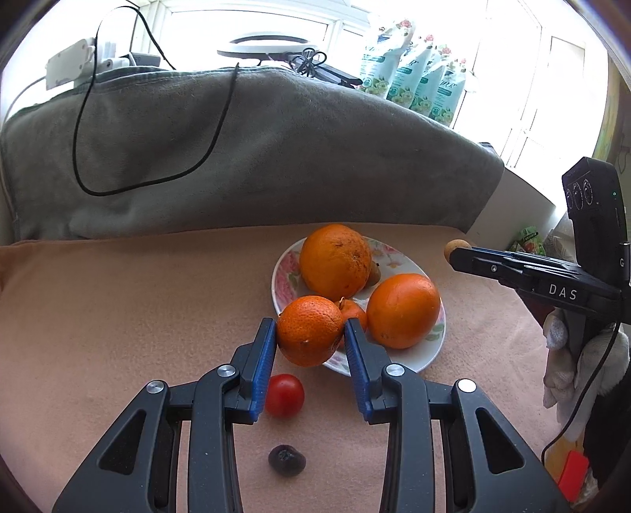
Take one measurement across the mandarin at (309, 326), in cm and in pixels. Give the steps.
Real size ~ 3.6 cm
Endpoints: (308, 366), (311, 295)
Size in the image = sqrt((311 - 308)**2 + (366 - 295)**2) = 71 px
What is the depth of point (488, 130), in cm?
114.1
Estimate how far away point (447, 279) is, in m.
0.315
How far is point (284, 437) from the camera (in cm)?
14.0
